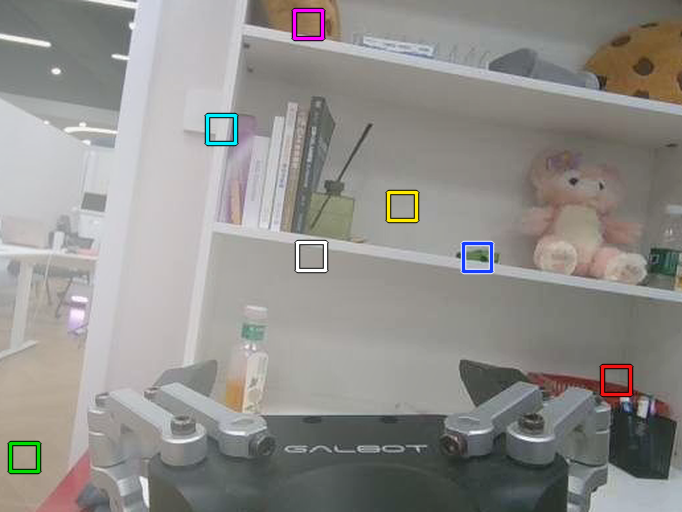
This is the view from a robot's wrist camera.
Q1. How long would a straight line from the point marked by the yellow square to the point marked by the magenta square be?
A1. Approximately 437 millimeters.

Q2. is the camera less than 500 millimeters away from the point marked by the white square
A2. Nope.

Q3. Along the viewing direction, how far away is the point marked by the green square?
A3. I'd estimate 2123 millimeters.

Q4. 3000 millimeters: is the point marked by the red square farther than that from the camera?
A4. Nope.

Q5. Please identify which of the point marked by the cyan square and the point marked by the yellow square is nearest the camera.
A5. It looks like the point marked by the cyan square is nearer.

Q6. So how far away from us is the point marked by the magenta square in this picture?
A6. 923 millimeters or so.

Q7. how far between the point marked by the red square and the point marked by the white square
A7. 776 millimeters

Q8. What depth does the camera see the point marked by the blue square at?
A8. 1006 millimeters or so.

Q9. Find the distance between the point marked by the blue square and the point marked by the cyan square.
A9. Close to 528 millimeters.

